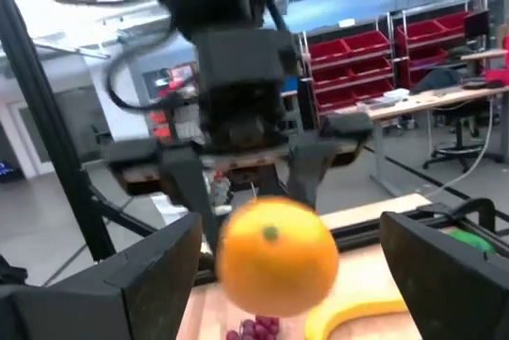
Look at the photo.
To face the banana head-on, the hand should translate 11.1 centimetres to the right and 29.5 centimetres down.
